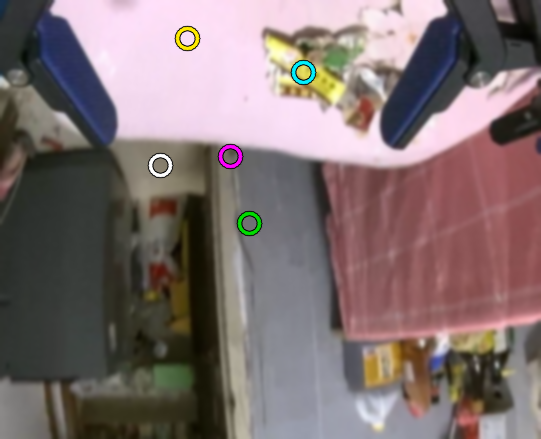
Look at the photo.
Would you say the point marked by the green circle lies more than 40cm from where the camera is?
Yes.

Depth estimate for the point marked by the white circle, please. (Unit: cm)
128.7cm.

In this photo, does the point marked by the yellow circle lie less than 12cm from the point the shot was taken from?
No.

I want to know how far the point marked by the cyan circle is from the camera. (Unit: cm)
20.7cm.

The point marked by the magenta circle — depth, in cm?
79.2cm.

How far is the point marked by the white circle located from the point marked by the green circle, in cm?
73.2cm.

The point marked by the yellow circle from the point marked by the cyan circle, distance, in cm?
8.6cm.

